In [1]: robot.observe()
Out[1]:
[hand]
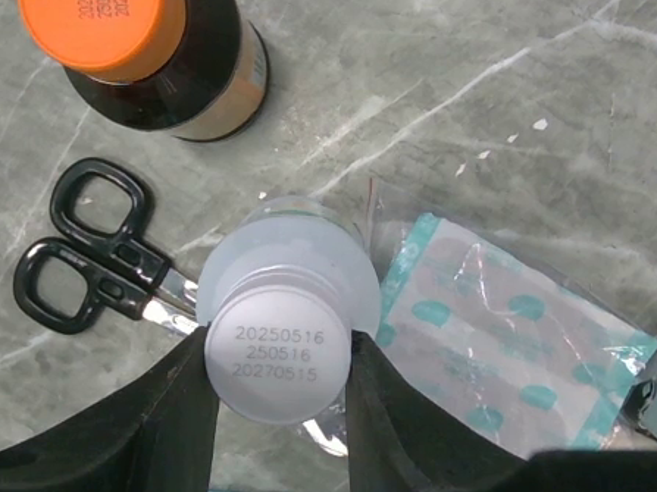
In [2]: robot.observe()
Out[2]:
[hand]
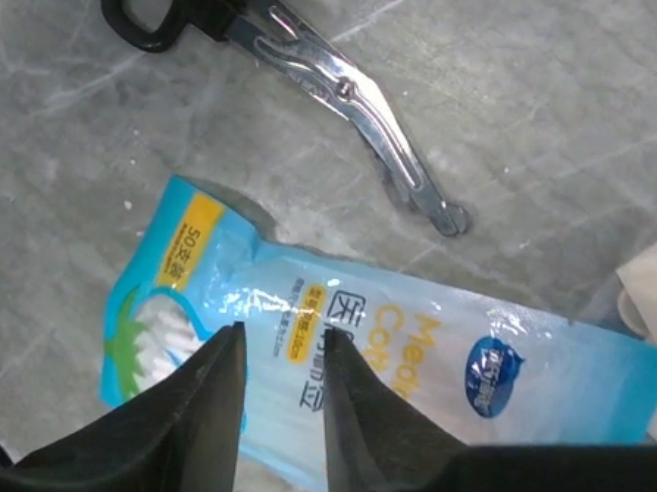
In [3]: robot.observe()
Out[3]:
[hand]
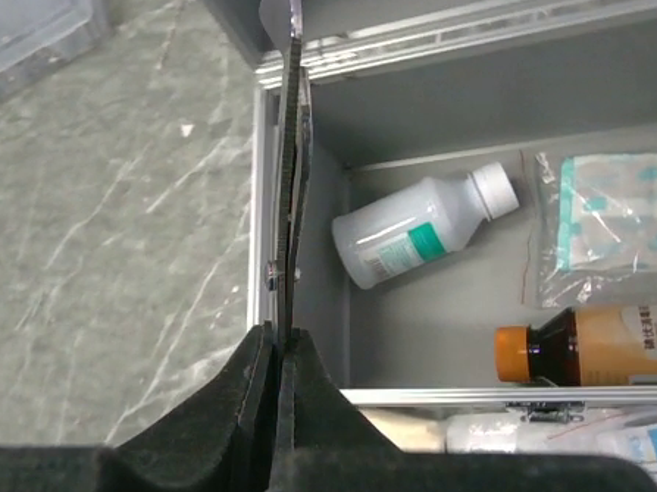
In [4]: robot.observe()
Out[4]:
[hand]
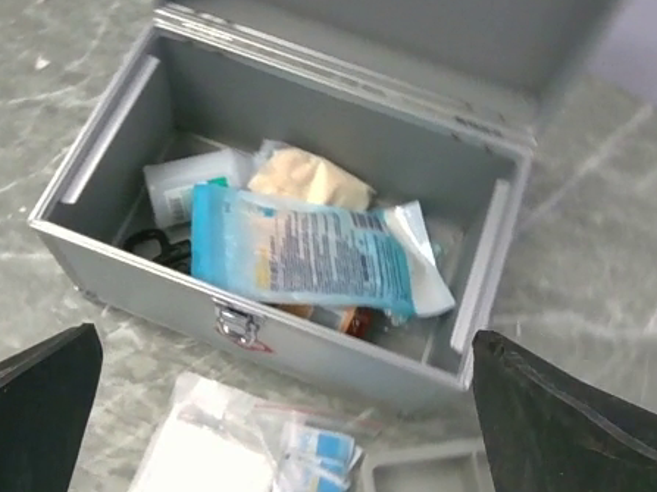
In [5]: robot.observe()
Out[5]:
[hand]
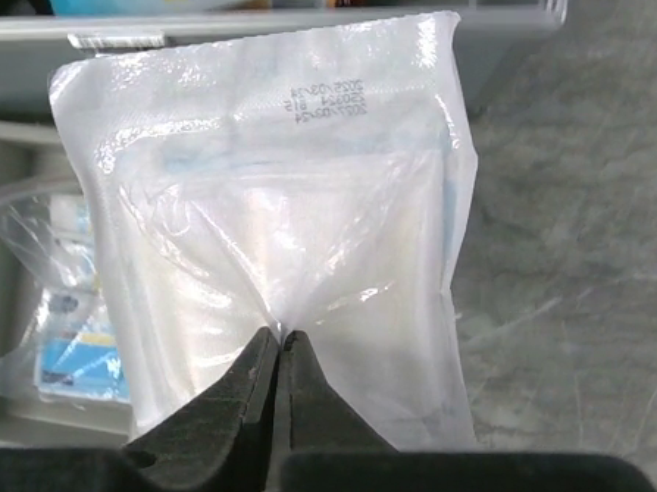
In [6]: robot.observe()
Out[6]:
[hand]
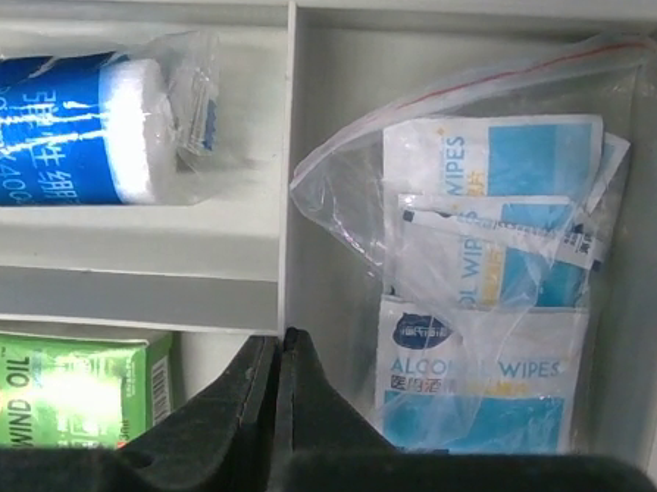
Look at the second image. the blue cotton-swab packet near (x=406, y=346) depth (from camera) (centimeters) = 19
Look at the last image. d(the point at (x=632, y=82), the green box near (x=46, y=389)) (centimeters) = 16
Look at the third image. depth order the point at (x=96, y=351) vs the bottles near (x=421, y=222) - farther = point at (x=96, y=351)
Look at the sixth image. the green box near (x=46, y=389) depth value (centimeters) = 15
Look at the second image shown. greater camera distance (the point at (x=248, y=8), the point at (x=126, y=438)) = point at (x=248, y=8)
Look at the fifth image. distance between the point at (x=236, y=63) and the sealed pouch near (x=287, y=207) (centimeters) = 3
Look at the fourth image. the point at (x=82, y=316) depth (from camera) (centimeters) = 44
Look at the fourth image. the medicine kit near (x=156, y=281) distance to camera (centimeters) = 35
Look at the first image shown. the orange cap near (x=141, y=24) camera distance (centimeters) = 12
